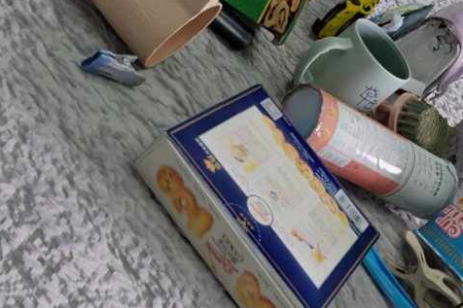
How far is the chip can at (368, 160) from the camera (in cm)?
90.6
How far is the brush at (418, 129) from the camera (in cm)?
101.5
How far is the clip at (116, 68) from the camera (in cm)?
70.7
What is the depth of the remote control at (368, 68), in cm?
101.7
